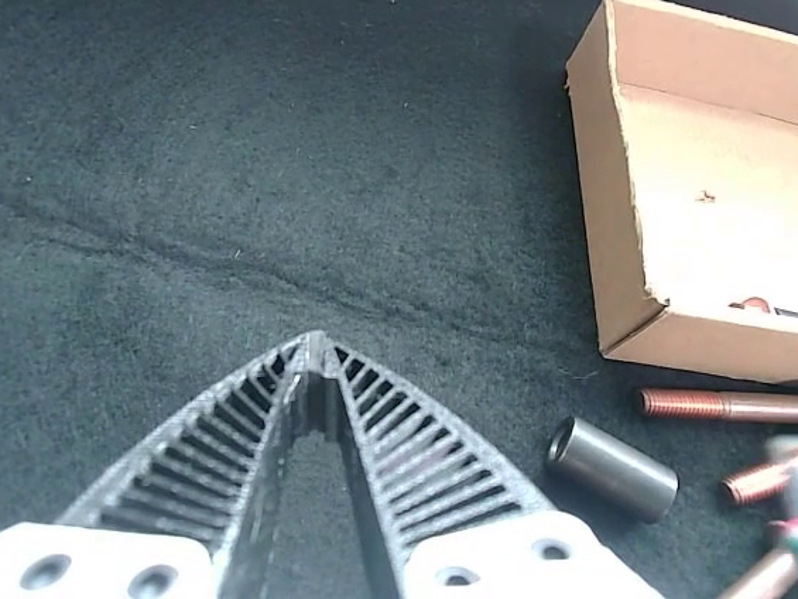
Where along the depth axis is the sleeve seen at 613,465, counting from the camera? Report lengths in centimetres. 17 centimetres.
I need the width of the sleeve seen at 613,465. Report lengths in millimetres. 16 millimetres.
